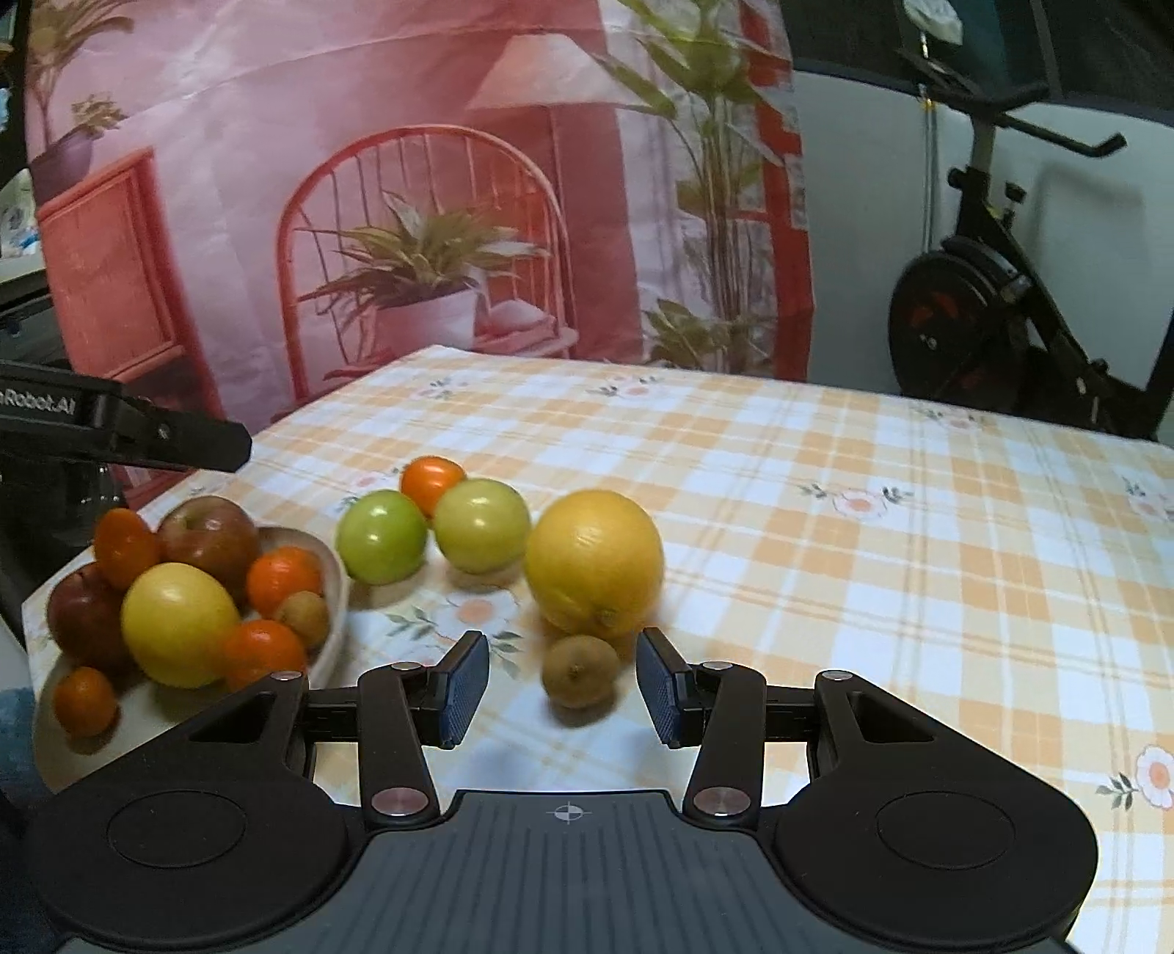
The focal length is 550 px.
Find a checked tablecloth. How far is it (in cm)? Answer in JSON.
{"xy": [844, 588], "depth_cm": 21.8}
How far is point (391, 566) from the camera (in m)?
0.25
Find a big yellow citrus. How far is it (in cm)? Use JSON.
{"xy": [595, 562], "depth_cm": 19.3}
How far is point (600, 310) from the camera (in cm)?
80.4
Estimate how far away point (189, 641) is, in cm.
18.4
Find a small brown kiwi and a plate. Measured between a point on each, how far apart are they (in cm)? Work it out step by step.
Small brown kiwi: at (580, 681), depth ≈ 17.8 cm
Plate: at (334, 588), depth ≈ 23.8 cm
Gap across the image ≈ 11.4 cm
Depth gap = 23.8 - 17.8 = 6.0 cm
Distance = √(gap across the image² + depth gap²) = √(11.4² + 6.0²) = 12.9 cm
